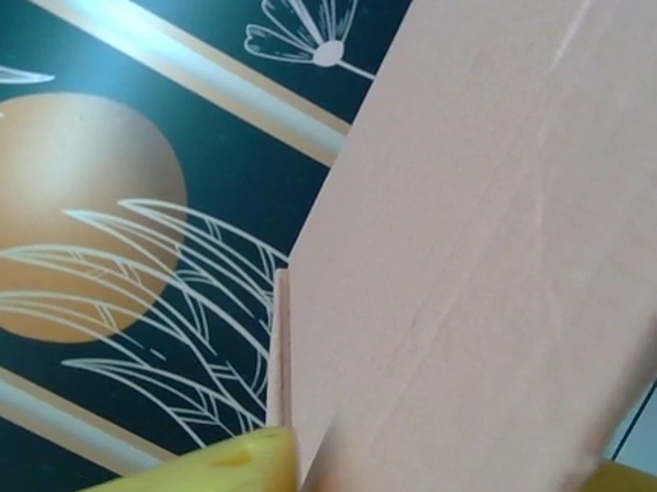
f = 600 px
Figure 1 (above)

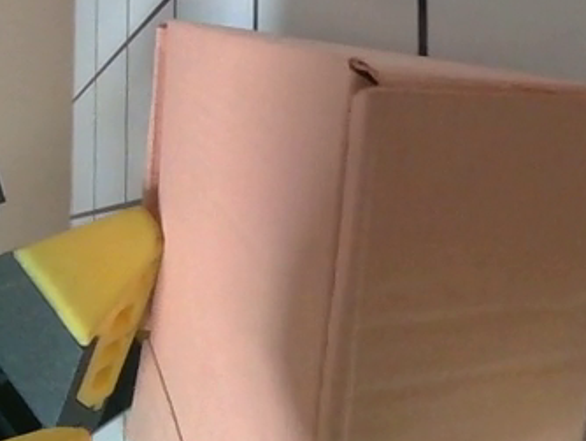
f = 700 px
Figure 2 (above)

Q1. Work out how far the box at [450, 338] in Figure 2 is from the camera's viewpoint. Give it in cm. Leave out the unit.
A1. 9.0

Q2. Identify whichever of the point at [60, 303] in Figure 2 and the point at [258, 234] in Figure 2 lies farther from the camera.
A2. point at [60, 303] in Figure 2

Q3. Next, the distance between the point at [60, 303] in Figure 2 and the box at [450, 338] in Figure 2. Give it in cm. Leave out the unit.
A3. 13.9

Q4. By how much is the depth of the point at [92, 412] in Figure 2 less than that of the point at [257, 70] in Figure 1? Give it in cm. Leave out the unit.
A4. 32.4

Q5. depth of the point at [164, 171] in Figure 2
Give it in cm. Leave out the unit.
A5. 20.7

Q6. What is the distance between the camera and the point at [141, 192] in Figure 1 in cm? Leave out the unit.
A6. 56.2

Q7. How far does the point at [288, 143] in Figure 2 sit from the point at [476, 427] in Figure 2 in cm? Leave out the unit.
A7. 4.8

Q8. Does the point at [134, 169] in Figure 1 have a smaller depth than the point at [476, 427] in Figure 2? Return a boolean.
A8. false

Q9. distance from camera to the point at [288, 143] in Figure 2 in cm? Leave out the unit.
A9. 10.2

